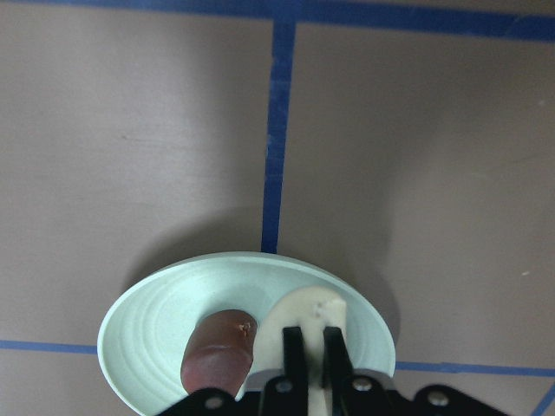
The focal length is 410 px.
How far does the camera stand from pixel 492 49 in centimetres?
18.0

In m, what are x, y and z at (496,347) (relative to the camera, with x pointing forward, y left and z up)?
(0.312, -0.163, -0.108)

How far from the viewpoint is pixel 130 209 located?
0.241 meters

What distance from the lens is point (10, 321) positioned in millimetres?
306

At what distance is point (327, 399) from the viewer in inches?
5.17

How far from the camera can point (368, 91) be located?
19.4 centimetres

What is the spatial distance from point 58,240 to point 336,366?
205mm

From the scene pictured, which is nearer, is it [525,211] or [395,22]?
[395,22]

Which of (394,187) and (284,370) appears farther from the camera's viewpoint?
(394,187)

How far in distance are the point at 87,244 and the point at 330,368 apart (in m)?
0.191

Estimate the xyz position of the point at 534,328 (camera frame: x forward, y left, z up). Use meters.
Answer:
(0.297, -0.184, -0.088)

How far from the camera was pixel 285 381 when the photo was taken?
0.119 m

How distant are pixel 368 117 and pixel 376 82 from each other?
0.018 meters

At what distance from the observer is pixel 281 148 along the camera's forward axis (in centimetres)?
21.4

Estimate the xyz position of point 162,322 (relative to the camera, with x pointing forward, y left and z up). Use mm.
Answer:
(283, 85, -80)

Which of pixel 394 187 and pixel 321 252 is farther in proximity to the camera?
pixel 321 252

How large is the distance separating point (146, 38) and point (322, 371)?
15.8cm

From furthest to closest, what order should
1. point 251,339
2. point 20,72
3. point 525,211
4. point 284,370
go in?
point 251,339 → point 525,211 → point 20,72 → point 284,370

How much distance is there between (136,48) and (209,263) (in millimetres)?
126

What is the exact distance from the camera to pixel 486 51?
0.180 meters

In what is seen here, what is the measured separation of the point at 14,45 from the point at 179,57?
75 millimetres

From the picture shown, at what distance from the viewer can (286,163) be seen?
219 mm

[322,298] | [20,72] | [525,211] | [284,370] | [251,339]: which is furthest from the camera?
[251,339]
